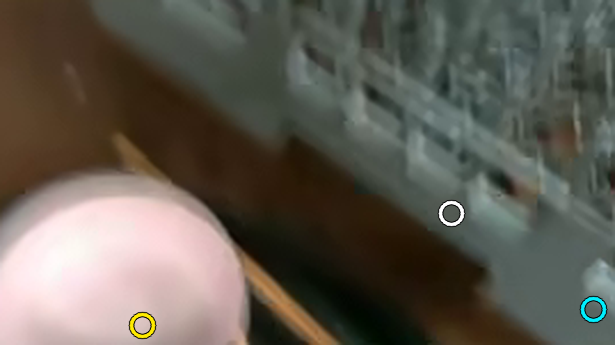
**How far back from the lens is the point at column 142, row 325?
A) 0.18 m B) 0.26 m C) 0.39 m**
C) 0.39 m

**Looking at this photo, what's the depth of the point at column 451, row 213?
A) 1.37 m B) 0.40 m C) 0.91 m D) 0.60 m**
B) 0.40 m

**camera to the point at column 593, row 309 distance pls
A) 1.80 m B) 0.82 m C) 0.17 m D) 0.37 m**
D) 0.37 m

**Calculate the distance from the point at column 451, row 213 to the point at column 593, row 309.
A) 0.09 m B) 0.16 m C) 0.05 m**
A) 0.09 m

